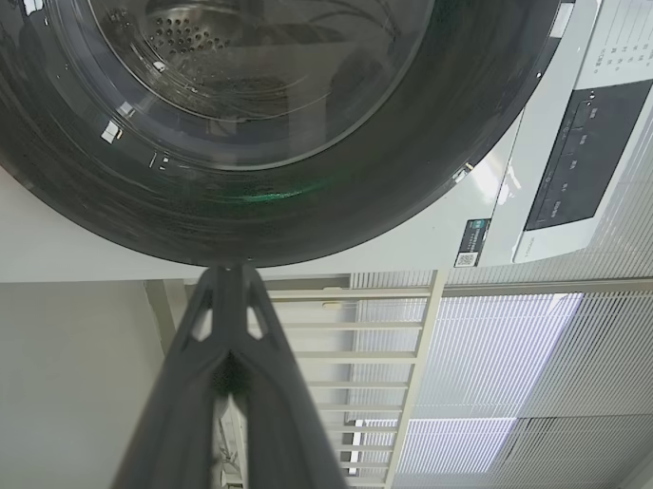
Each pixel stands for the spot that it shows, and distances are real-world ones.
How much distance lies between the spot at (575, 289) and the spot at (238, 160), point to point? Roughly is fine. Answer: 6 feet
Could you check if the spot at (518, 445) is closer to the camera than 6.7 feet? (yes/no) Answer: no
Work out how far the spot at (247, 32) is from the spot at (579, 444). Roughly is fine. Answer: 9 feet
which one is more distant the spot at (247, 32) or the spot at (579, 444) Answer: the spot at (579, 444)
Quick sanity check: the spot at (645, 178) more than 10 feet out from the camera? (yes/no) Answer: no
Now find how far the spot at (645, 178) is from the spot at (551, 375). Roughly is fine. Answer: 3 feet
